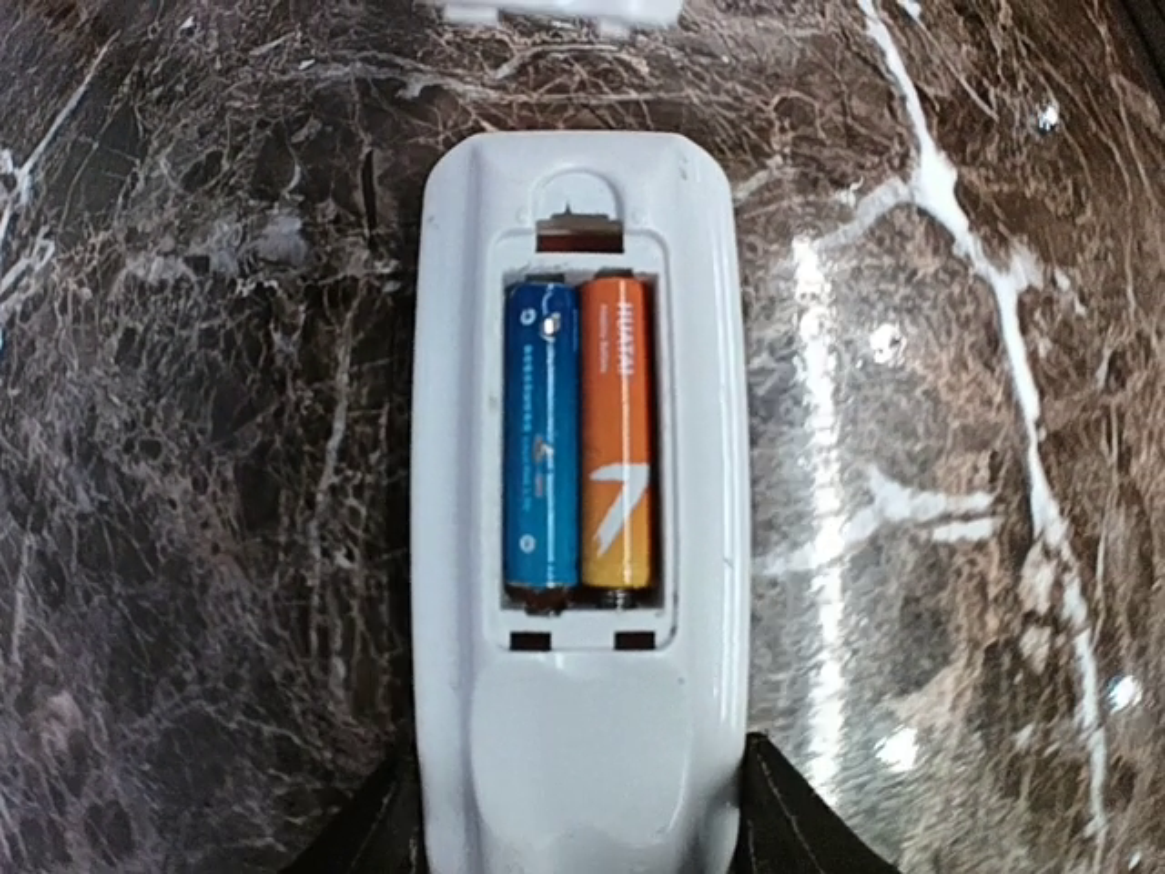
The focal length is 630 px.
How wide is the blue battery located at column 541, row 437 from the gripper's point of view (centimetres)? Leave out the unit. 1.0
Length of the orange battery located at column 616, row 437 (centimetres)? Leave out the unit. 4.3
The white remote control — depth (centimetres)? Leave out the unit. 7.7
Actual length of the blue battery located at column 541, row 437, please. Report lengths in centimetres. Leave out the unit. 4.3
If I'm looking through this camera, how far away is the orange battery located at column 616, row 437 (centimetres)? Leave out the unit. 8.3
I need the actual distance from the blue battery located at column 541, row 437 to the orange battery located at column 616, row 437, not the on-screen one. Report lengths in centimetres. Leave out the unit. 1.0
